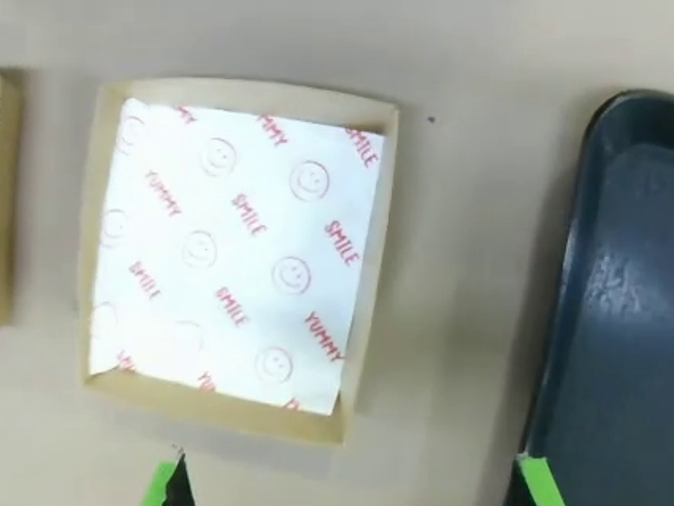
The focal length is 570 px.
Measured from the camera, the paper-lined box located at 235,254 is 26.4 cm away.
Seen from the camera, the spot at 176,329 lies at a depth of 27.2 cm.
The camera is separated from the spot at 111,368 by 27.1 cm.
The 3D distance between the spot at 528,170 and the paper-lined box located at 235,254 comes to 13.7 cm.
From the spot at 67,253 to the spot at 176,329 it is 7.3 cm.
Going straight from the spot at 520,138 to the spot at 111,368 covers 22.4 cm.
